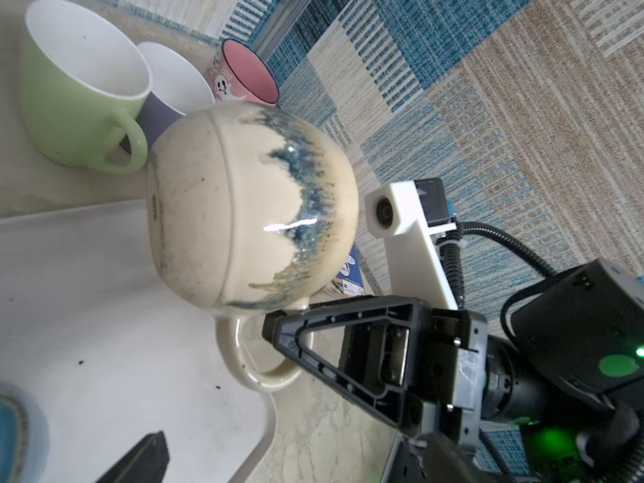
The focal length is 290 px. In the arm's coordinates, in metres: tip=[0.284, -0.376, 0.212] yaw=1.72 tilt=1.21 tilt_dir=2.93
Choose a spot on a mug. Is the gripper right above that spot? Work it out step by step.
Mug: at (252, 193)
Where the gripper would land: (120, 445)
Offset right in the picture ≈ -0.032 m, after correcting for the viewing angle (in raw pixels, the point is right of the landing spot)
Offset up in the picture ≈ 0.065 m
Picture right, in the arm's axes = (cos(yaw), sin(yaw)) = (cos(1.72), sin(1.72)) = (-0.149, 0.989)
Picture up, in the arm's axes = (-sin(yaw), cos(yaw)) = (-0.989, -0.149)
Move = offset right × picture right + offset up × picture up = -0.032 × (-0.149, 0.989) + 0.065 × (-0.989, -0.149) = (-0.060, -0.041) m
Goal = tip + move = (0.284, -0.376) + (-0.060, -0.041) = (0.224, -0.417) m
Distance to move = √((-0.060)² + (-0.041)²) = 0.073 m
Lined up (within 0.02 m)? 0.073 ≥ 0.02, so no
